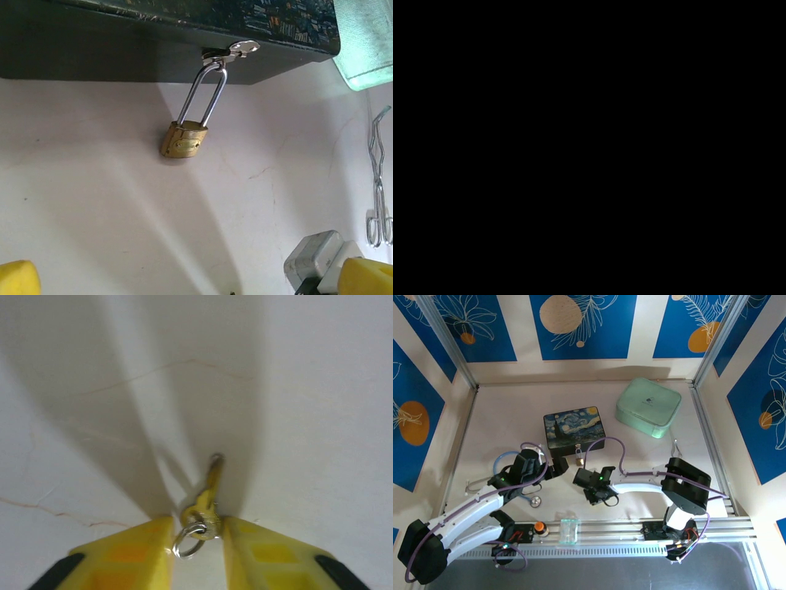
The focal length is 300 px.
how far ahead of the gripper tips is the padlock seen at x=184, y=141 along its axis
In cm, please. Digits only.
12.7

